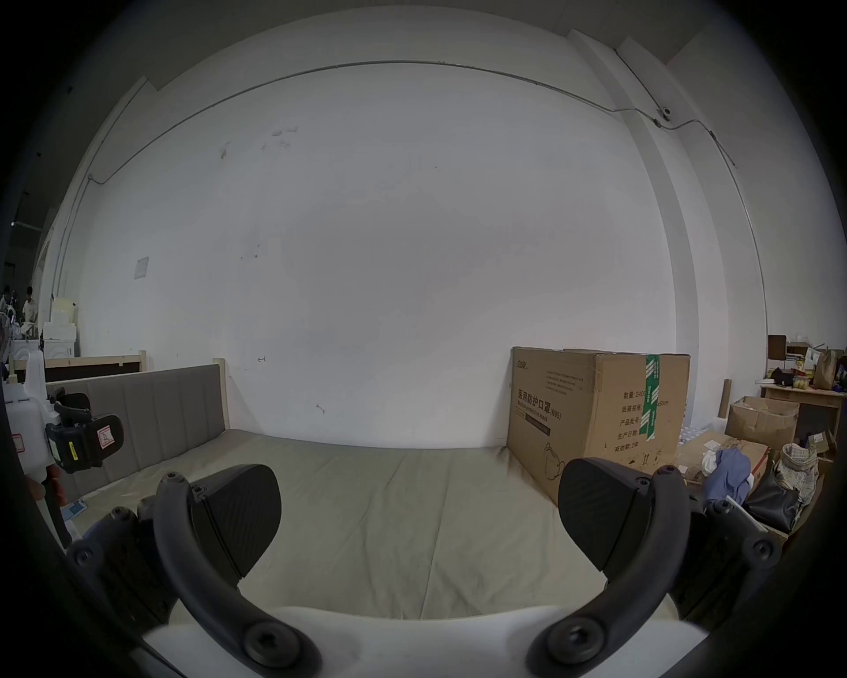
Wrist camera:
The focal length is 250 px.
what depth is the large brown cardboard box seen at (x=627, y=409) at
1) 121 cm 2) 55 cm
2)

